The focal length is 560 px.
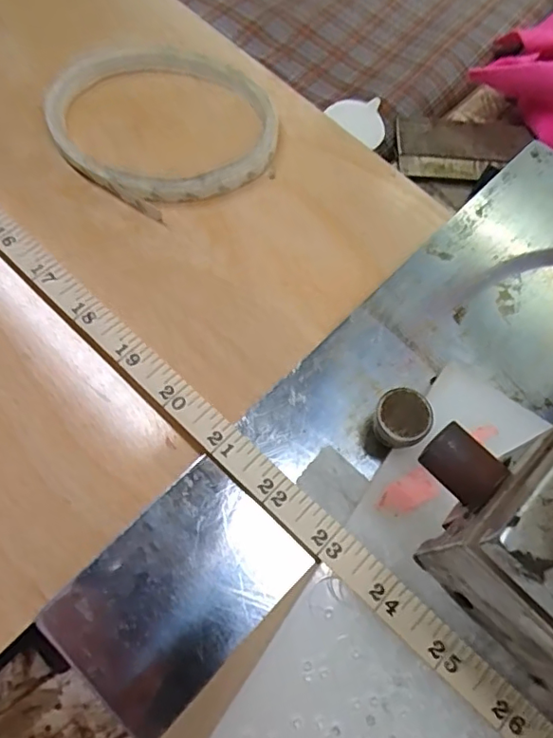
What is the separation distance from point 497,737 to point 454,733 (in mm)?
14

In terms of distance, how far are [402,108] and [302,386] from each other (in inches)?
7.49

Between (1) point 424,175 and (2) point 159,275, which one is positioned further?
(1) point 424,175

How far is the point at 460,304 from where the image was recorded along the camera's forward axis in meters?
0.234

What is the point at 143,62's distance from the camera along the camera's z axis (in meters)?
0.283

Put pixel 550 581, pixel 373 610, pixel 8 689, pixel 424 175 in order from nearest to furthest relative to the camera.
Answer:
pixel 550 581 → pixel 373 610 → pixel 8 689 → pixel 424 175

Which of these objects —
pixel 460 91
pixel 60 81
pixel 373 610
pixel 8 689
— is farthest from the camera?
pixel 460 91

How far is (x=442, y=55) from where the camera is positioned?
1.103ft

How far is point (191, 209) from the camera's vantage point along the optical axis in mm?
258

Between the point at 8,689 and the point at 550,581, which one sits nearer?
the point at 550,581

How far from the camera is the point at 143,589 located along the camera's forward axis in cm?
18.8

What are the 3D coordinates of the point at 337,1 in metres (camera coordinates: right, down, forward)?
(0.039, -0.234, 0.357)

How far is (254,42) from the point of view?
339mm

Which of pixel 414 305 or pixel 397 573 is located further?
pixel 414 305

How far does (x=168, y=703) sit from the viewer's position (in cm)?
17.7

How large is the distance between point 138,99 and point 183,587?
0.770 feet

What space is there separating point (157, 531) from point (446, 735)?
4.38 inches

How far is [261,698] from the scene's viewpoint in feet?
0.555

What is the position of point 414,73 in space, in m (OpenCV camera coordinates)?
(0.082, -0.175, 0.328)

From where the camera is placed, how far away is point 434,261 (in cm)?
24.3

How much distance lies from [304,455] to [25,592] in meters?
0.105

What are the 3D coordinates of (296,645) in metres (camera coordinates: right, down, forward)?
(0.006, 0.087, 0.175)

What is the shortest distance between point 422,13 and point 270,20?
0.097m
